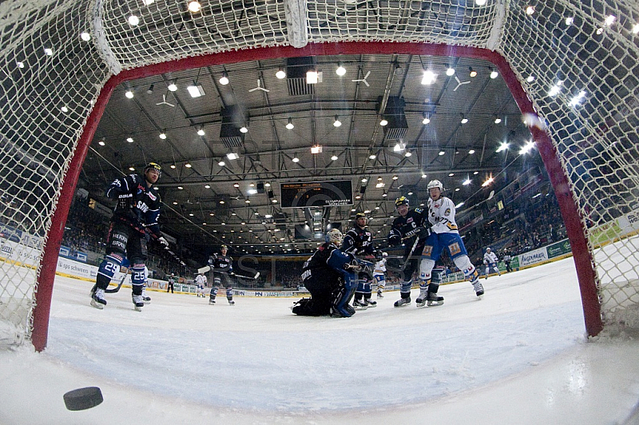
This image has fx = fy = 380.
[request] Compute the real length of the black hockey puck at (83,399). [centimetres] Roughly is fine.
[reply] 9
